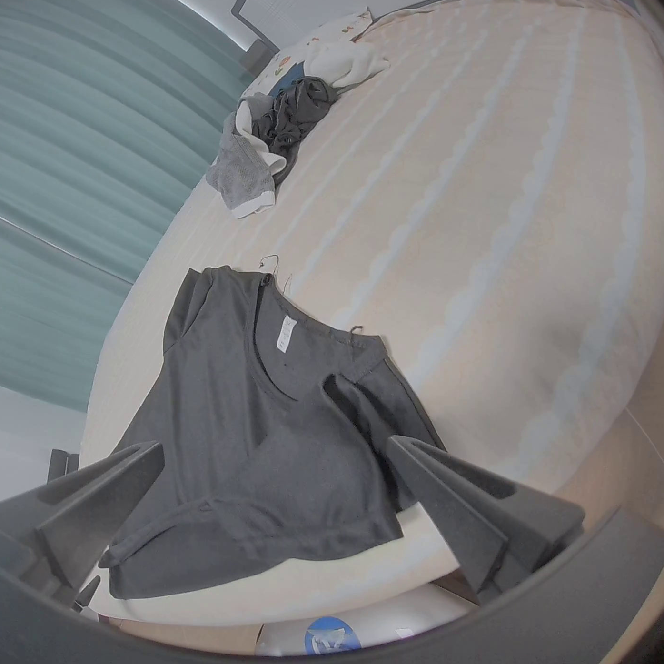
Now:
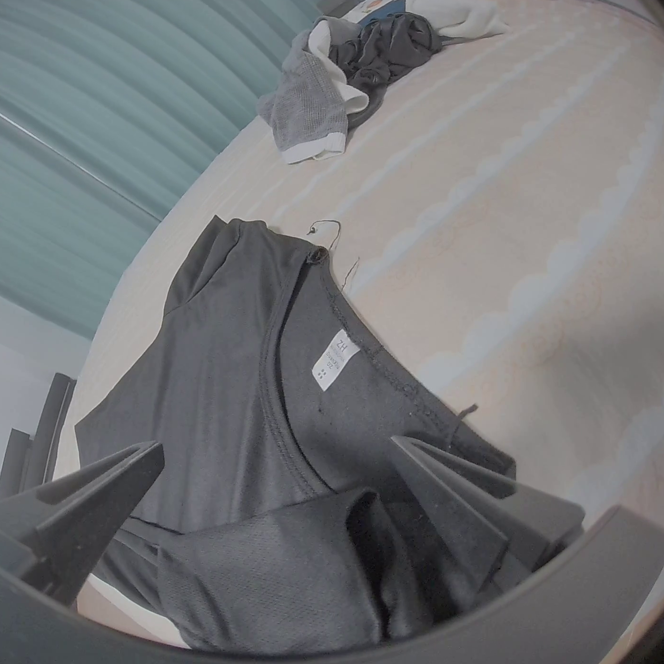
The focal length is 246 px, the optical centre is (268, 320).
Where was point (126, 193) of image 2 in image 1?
[96, 263]
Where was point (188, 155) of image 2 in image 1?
[147, 218]
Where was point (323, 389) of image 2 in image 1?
[284, 351]
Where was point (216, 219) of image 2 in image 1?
[191, 271]
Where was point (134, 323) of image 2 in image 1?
[133, 373]
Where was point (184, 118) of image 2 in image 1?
[139, 186]
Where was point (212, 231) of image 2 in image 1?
[190, 280]
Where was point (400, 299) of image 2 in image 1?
[316, 290]
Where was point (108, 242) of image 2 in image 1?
[85, 312]
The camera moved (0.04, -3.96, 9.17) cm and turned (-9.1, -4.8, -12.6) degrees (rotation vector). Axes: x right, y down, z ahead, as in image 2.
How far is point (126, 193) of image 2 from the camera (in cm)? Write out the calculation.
Same point in image 1: (96, 263)
Lens distortion: too large to triangulate
Estimated depth ≈ 136.9 cm
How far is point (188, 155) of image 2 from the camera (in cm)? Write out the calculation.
Same point in image 1: (147, 218)
Lens distortion: too large to triangulate
Estimated depth ≈ 128.8 cm
